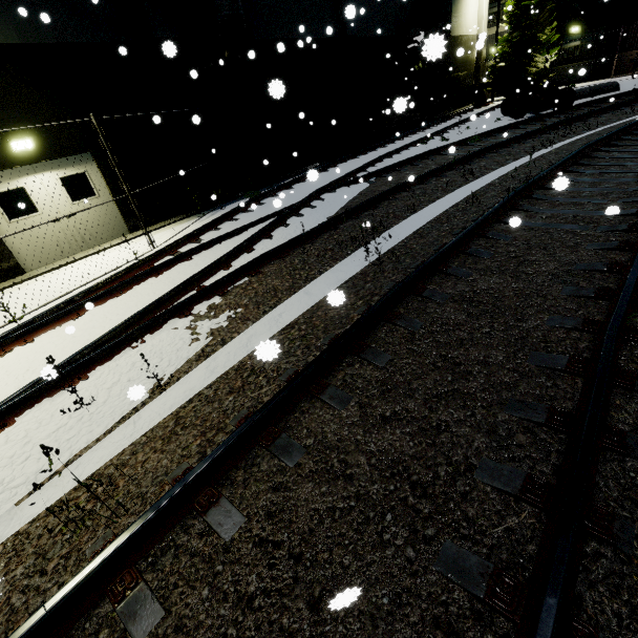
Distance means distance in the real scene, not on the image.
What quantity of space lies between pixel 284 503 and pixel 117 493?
1447 mm

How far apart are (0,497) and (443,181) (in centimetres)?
1017

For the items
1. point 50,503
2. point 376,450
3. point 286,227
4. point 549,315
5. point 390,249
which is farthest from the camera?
point 286,227

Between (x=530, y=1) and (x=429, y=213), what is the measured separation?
29541 millimetres

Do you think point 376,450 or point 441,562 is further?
point 376,450

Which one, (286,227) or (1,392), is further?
(286,227)

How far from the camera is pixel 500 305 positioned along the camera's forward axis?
3.84 meters

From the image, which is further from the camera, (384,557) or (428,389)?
(428,389)

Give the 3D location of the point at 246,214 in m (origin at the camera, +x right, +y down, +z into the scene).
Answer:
(-2.07, -2.98, 9.50)

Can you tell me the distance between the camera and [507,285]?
4.15m

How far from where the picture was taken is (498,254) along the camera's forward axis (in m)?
4.89

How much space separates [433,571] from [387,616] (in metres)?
0.34

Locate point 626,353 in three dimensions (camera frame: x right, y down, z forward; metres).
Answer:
(2.66, 0.29, 2.90)

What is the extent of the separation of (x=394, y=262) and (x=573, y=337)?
274 cm

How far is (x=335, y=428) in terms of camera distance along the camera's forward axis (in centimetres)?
283

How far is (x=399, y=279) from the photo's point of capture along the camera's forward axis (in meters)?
4.76

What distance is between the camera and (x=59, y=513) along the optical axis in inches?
108

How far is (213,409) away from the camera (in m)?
3.35

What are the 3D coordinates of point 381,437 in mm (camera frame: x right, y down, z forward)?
(496, 935, 2682)

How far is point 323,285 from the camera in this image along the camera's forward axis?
5.39 metres

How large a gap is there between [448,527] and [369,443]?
77cm

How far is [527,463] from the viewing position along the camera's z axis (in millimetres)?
2284

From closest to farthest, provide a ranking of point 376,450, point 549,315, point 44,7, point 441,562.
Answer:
point 441,562
point 376,450
point 549,315
point 44,7
